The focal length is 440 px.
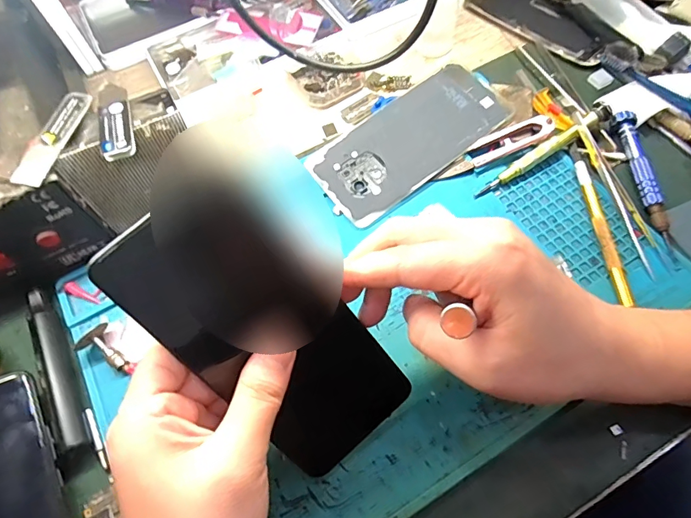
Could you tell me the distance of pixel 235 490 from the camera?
0.173 meters

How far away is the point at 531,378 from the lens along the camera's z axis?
0.184 meters

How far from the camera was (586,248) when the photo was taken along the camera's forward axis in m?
0.302

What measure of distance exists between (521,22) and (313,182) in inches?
10.89

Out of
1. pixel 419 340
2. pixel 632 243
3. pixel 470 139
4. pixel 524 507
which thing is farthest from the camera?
pixel 470 139

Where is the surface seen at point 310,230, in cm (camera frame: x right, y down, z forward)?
(-2.5, -2.0, 31.6)

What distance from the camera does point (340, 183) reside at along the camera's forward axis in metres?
0.334

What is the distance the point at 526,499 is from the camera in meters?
0.240

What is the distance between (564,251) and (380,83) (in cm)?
21.6

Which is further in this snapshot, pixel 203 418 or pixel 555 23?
pixel 555 23

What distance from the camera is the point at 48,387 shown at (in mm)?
269

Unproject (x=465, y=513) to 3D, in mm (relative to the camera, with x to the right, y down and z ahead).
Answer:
(66, 138, 239)

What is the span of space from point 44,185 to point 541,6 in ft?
1.491

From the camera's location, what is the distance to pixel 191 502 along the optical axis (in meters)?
0.171

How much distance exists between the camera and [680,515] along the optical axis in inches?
17.87

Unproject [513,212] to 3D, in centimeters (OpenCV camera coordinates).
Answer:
(12.3, -3.4, 31.8)

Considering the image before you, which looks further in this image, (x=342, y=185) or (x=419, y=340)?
(x=342, y=185)

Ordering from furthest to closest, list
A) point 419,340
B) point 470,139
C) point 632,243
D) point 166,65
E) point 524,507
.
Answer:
point 166,65, point 470,139, point 632,243, point 524,507, point 419,340

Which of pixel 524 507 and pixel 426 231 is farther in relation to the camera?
pixel 524 507

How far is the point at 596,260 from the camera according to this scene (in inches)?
11.70

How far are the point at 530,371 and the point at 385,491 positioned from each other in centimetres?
11.7

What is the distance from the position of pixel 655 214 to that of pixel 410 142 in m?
0.180

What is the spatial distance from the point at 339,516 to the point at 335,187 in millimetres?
216
